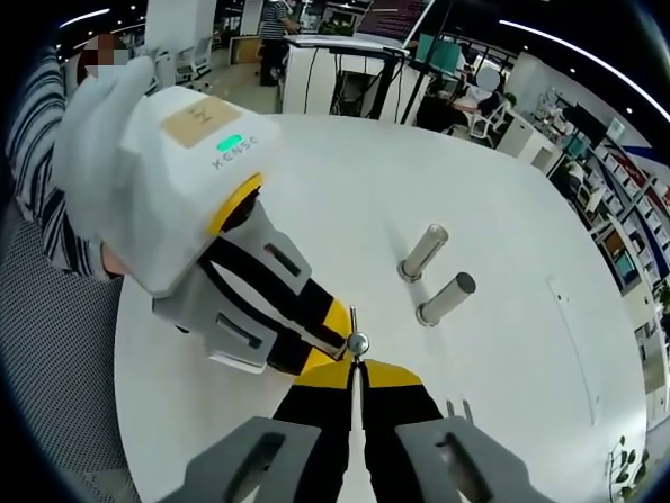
1. What's the camera depth reading for the cotter pin near [358, 343]?
a. 6.3 cm b. 12.3 cm c. 23.9 cm
b. 12.3 cm
2. What's the camera depth reading for point [325, 271]?
a. 22.2 cm b. 183.7 cm c. 44.9 cm d. 90.8 cm
a. 22.2 cm
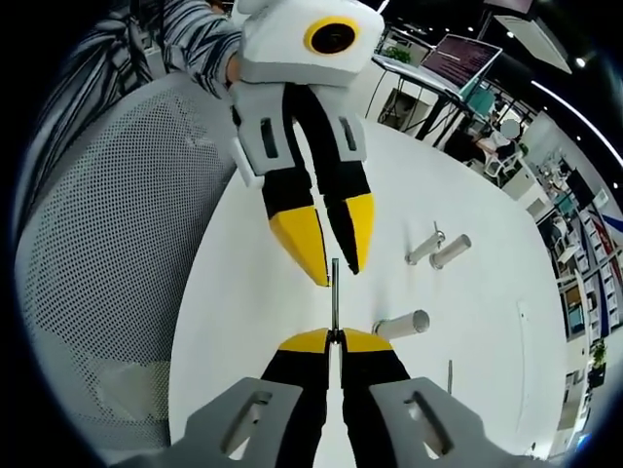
3. What's the camera depth reading for point [175, 285]?
a. 18.4 cm b. 8.5 cm
a. 18.4 cm
4. What's the camera depth reading for point [437, 370]?
a. 18.3 cm b. 9.7 cm c. 5.1 cm d. 34.5 cm
a. 18.3 cm
